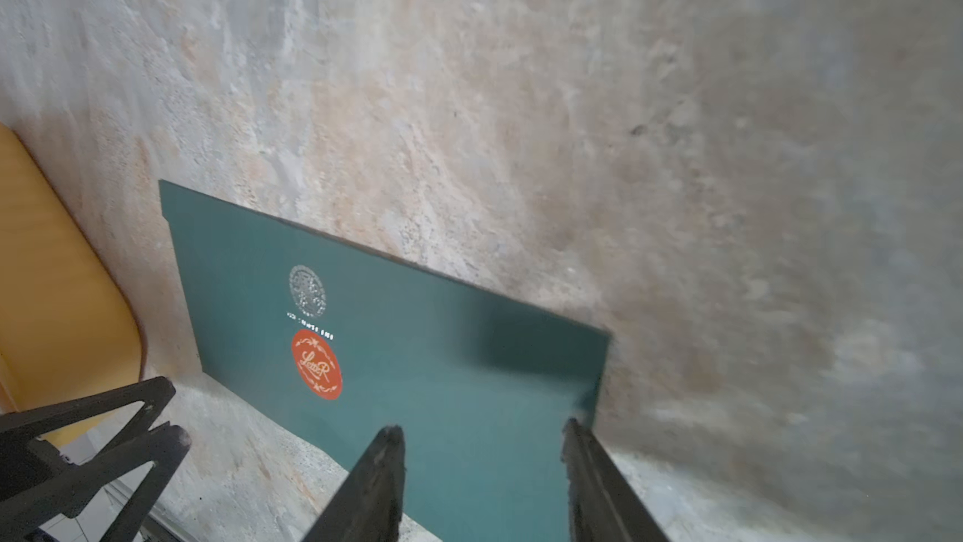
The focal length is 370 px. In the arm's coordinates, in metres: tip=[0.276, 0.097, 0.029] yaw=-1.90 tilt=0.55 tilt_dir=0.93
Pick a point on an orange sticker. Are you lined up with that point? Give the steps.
Orange sticker: pixel (313, 355)
Going straight down, the gripper lands at: (514, 394)
Error right in the image ≈ -0.094 m
Error up in the image ≈ -0.022 m (measured parallel to the ground, though from here the point appears above the landing spot)
Image right, in the arm's axes = (cos(yaw), sin(yaw)) = (cos(-1.90), sin(-1.90)) = (-0.323, -0.946)
Image up, in the arm's axes = (-sin(yaw), cos(yaw)) = (0.946, -0.323)
Move = error right × image right + error up × image up = -0.094 × (-0.323, -0.946) + (-0.022) × (0.946, -0.323) = (0.010, 0.096) m
Target = tip + move = (0.276, 0.097) + (0.010, 0.096) = (0.286, 0.193) m
Length of the move = √(0.010² + 0.096²) = 0.097 m
Lined up (within 0.02 m)? 0.097 ≥ 0.02, so no
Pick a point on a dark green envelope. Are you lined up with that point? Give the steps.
Dark green envelope: pixel (458, 362)
Going straight down, the gripper lands at: (514, 394)
Error right in the image ≈ -0.019 m
Error up in the image ≈ 0.003 m
Image right, in the arm's axes = (cos(yaw), sin(yaw)) = (cos(-1.90), sin(-1.90)) = (-0.323, -0.946)
Image up, in the arm's axes = (-sin(yaw), cos(yaw)) = (0.946, -0.323)
Move = error right × image right + error up × image up = -0.019 × (-0.323, -0.946) + 0.003 × (0.946, -0.323) = (0.009, 0.017) m
Target = tip + move = (0.276, 0.097) + (0.009, 0.017) = (0.285, 0.114) m
Length of the move = √(0.009² + 0.017²) = 0.019 m
Lined up (within 0.02 m)? 0.019 < 0.02, so yes
